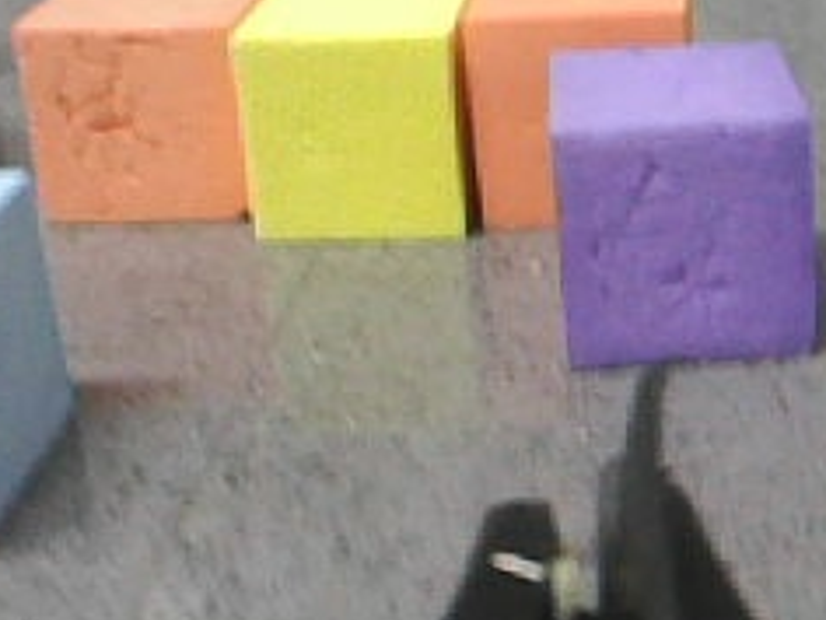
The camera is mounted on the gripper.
the purple cube at pixel (684, 141) real width - 5.6 centimeters
depth of the purple cube at pixel (684, 141) - 38.0 centimeters
